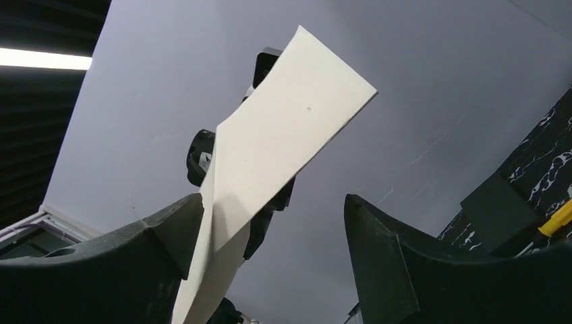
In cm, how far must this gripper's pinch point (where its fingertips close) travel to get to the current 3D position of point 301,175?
58.8

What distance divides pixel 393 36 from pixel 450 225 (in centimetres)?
44.4

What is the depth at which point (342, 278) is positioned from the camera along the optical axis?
80.9 centimetres

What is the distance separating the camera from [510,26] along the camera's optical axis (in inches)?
23.38

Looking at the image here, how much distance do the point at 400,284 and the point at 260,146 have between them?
0.094 meters

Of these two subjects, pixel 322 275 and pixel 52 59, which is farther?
pixel 52 59

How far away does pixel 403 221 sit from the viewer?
73.9cm

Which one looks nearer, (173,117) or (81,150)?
(173,117)

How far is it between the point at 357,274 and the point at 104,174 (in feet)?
2.832

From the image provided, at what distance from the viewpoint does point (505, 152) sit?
25.40 inches

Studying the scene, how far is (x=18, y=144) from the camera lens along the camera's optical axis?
220.9 centimetres

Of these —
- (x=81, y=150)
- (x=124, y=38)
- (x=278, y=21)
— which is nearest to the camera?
(x=278, y=21)

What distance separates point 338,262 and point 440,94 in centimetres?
48.9

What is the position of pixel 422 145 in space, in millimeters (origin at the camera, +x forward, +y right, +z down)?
(680, 318, -46)

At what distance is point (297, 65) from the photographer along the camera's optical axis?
15.4 cm

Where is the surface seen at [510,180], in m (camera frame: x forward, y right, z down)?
(0.579, 0.448, 0.031)

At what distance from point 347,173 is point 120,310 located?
26.48 inches

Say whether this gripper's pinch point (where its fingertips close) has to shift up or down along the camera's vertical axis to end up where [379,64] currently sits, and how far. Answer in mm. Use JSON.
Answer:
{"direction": "up", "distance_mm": 239}

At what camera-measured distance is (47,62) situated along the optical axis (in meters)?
1.945

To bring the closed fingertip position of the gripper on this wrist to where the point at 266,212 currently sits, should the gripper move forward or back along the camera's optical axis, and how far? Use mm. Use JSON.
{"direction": "forward", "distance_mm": 233}

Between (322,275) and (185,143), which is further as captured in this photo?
(322,275)

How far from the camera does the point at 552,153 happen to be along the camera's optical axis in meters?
0.527

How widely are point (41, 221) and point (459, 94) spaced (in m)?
1.121

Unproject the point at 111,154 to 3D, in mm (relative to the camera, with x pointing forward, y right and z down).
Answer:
(781, -470, -27)

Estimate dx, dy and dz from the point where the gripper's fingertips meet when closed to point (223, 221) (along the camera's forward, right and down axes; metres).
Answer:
(0.002, -0.025, 0.012)

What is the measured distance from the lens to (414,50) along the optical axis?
62.6cm

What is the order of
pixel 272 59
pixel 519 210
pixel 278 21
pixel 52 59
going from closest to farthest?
pixel 272 59, pixel 519 210, pixel 278 21, pixel 52 59
